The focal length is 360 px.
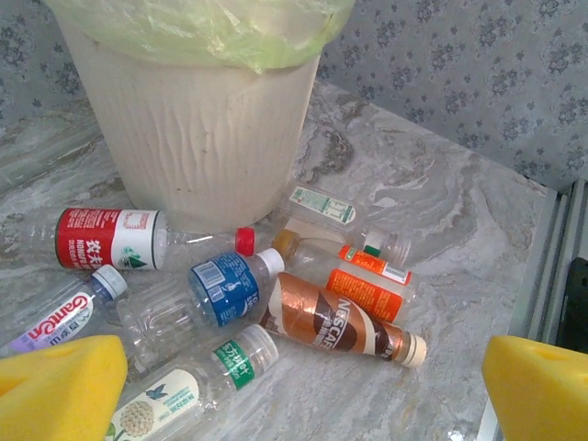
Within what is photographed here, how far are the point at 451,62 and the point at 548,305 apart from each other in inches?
17.38

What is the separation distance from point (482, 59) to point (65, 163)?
677 mm

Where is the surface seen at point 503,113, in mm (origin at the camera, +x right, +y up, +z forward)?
(371, 194, 644)

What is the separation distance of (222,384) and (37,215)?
0.25 m

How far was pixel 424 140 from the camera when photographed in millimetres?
638

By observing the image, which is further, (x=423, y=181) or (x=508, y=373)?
(x=423, y=181)

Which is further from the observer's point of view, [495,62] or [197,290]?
[495,62]

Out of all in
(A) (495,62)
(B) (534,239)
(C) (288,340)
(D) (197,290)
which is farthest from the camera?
(A) (495,62)

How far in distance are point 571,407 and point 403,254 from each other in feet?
1.15

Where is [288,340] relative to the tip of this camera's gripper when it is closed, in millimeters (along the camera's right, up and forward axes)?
(-12, -87, 274)

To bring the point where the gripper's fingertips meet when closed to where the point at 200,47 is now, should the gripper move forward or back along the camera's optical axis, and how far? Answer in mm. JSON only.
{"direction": "forward", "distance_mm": 148}

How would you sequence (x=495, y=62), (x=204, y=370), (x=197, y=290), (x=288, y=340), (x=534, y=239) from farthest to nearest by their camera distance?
(x=495, y=62), (x=534, y=239), (x=288, y=340), (x=197, y=290), (x=204, y=370)

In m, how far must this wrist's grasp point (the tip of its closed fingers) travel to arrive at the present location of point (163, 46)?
0.23

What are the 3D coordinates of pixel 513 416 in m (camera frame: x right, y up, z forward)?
(0.049, -0.045, 0.082)

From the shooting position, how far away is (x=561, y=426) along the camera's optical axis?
0.221 feet

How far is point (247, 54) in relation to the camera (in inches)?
10.07

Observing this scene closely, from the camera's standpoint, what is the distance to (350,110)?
0.67 meters

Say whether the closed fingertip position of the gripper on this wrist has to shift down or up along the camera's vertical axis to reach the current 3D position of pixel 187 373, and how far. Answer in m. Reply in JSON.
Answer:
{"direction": "down", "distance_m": 0.084}

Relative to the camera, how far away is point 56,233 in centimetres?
34.2

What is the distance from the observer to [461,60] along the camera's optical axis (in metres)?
0.64

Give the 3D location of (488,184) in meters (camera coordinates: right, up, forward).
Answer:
(0.309, 0.060, 0.583)

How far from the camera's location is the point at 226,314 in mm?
335

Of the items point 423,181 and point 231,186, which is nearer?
point 231,186

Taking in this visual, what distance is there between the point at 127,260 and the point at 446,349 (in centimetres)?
34.6

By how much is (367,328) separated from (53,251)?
0.31m

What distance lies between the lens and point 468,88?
0.66 metres

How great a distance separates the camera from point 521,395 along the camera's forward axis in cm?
7.9
